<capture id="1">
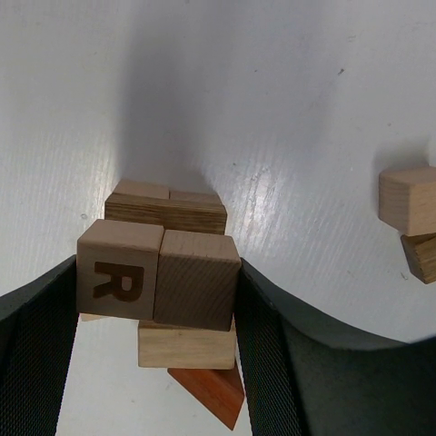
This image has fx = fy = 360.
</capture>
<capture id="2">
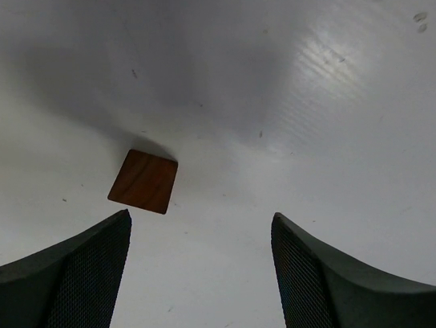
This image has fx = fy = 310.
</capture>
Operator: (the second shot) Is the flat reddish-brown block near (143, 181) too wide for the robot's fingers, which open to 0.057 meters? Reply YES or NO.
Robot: NO
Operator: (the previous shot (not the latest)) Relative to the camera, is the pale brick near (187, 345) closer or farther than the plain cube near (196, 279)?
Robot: farther
